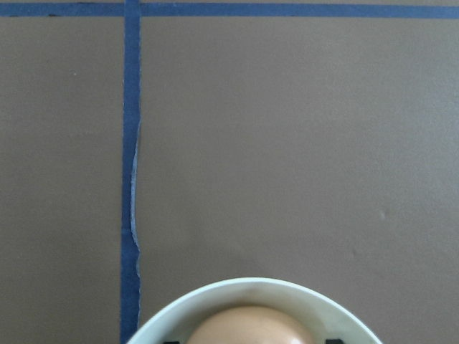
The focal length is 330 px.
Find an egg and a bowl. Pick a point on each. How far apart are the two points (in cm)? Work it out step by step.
Egg: pixel (247, 324), depth ≈ 14.6 cm
Bowl: pixel (327, 320), depth ≈ 16.5 cm
Offset in the image plane ≈ 4.1 cm
Depth offset = 16.5 - 14.6 = 1.9 cm
Distance = √(offset in the image plane² + depth offset²) = √(4.1² + 1.9²) = 4.5 cm
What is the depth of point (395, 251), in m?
0.190
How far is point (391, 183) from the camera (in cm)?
19.9
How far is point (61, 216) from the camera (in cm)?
17.8
